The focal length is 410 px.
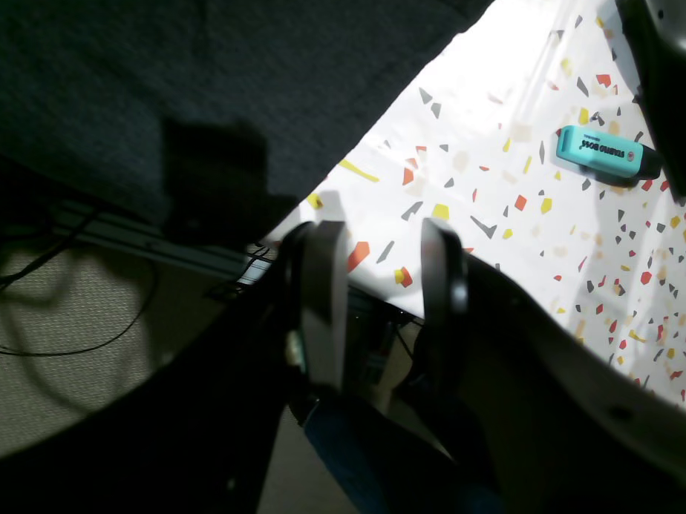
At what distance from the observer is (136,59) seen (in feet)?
0.591

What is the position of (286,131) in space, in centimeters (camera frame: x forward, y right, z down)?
(20.5, -2.7, -6.2)

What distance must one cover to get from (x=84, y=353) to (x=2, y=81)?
816 millimetres

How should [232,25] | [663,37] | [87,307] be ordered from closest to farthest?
[232,25]
[663,37]
[87,307]

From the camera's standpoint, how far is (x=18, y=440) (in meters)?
0.817

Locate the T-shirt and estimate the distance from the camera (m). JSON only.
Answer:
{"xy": [88, 66], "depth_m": 0.175}

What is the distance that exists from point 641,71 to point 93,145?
0.355 m

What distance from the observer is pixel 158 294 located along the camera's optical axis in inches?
34.88

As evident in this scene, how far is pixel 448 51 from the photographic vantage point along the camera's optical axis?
0.231 m

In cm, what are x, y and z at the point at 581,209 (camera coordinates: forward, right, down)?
(29.0, 17.9, -3.6)

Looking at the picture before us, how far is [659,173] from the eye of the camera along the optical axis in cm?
29.5

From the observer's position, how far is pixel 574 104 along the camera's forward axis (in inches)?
10.63

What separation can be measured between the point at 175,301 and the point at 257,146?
2.557 feet

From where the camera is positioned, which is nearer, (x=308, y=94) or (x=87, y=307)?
(x=308, y=94)

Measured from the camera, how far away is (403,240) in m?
0.242

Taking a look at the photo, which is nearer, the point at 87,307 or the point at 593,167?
the point at 593,167

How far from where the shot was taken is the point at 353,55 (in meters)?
0.209

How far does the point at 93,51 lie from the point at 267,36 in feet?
0.237
